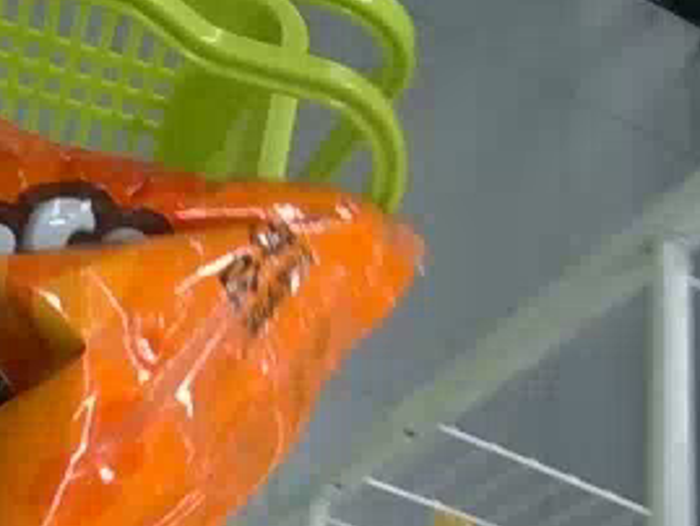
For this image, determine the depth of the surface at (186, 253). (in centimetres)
19.2cm
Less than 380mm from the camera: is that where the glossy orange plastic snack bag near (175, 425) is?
yes
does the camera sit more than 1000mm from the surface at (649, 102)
yes
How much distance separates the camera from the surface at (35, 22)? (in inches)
17.9in
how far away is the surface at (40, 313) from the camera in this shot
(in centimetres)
17.2cm
